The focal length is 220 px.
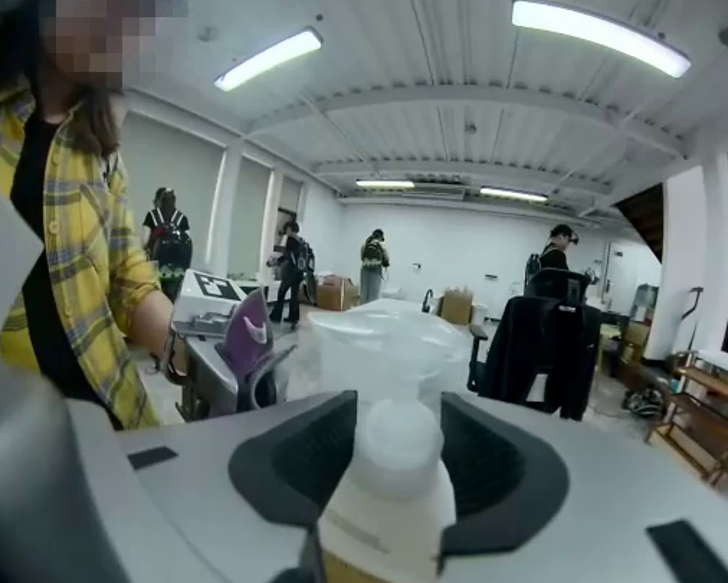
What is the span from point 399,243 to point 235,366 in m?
5.212

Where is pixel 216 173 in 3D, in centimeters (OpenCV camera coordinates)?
(-251.8, -192.4, 309.5)

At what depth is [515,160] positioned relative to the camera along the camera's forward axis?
2.596m

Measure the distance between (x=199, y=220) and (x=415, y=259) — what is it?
4.390 metres

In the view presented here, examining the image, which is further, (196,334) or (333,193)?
(333,193)

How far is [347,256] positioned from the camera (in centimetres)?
589.3

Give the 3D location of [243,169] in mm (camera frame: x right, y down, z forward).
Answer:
(-2211, -2153, 3430)

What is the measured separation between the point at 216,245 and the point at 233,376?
407.8 cm

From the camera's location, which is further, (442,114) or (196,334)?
(442,114)

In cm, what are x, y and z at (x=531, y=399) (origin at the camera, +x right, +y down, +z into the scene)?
(84.9, 57.5, 85.9)

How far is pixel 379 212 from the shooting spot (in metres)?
5.254

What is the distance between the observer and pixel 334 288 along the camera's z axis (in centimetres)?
447.1

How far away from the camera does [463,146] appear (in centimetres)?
265.0

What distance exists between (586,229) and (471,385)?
4.672 meters

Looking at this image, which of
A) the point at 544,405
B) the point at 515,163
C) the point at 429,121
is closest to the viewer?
the point at 544,405

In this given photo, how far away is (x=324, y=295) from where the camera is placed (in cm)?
458.5

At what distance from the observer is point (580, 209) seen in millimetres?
2926

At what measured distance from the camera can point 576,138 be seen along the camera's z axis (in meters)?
1.548

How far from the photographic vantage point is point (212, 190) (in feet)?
10.314

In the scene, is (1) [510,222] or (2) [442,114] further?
(1) [510,222]

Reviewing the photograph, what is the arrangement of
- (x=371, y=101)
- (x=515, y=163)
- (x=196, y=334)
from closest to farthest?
(x=196, y=334) < (x=371, y=101) < (x=515, y=163)

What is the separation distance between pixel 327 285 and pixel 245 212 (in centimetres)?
212.7

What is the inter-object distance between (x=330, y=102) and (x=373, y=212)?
3.261 meters
